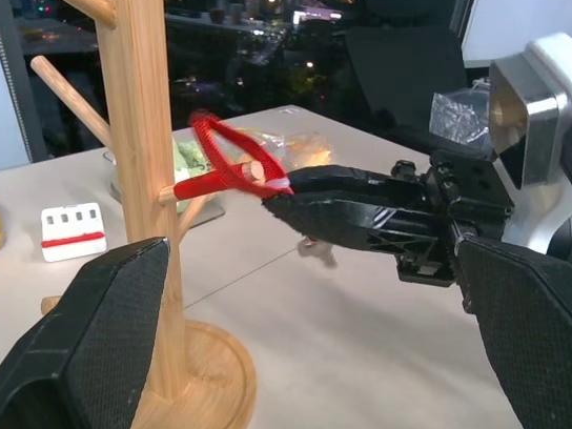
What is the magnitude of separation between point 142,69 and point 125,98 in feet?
0.05

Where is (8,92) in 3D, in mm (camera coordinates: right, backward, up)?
(-494, -729, 219)

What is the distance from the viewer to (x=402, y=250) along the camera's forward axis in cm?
17.9

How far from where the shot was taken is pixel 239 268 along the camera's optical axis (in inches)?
17.26

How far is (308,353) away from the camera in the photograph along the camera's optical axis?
341mm

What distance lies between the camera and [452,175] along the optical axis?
0.18m

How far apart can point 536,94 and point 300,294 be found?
0.30m

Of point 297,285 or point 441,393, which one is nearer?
point 441,393

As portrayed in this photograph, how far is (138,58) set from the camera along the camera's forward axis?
0.615 feet

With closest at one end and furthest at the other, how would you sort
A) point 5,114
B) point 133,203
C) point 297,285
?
point 133,203
point 297,285
point 5,114

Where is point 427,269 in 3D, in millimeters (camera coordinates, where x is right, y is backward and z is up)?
(64, -188, -25)

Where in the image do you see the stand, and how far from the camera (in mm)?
(146, 156), 204 mm

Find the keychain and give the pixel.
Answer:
(230, 164)

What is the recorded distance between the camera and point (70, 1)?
6.15 inches

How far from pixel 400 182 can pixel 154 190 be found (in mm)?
122

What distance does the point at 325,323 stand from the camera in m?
0.37

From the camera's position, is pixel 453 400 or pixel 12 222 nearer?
pixel 453 400

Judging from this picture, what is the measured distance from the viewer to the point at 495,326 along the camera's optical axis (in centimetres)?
8.5
